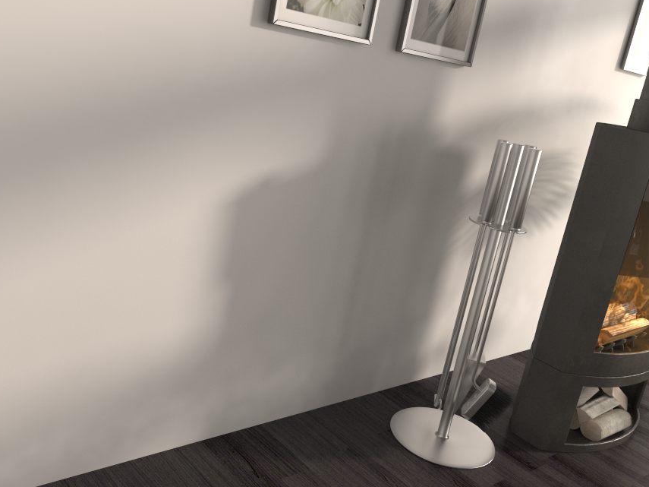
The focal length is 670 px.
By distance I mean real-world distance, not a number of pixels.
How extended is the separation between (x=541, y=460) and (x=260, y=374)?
111 cm

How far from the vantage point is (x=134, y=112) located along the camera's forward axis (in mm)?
1708

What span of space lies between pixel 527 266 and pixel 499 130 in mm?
826

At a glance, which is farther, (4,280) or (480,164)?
(480,164)

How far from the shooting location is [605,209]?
237 centimetres

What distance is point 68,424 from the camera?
74.3 inches

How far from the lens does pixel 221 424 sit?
2279 mm

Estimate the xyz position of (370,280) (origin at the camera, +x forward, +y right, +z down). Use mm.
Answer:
(2545, 172, 140)

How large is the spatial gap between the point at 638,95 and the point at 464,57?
1.51 m

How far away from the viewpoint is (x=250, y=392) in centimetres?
232

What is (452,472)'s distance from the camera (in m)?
2.35

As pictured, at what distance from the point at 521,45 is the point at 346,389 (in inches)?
60.5

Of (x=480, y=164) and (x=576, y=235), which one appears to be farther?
(x=480, y=164)

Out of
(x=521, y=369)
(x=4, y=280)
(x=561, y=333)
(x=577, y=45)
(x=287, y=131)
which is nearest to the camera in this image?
(x=4, y=280)

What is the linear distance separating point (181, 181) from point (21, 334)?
1.87 ft

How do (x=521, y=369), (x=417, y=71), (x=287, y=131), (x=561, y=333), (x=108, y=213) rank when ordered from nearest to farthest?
(x=108, y=213)
(x=287, y=131)
(x=417, y=71)
(x=561, y=333)
(x=521, y=369)

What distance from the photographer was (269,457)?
223 cm

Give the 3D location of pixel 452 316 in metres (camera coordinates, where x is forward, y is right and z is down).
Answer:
(3.00, 0.57, 0.32)

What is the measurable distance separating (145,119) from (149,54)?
165 mm

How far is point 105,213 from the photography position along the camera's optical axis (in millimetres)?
1748

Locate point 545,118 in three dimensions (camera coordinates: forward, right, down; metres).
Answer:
(2.97, 0.98, -0.55)

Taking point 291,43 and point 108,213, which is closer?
point 108,213

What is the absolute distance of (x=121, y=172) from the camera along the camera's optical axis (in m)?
1.74
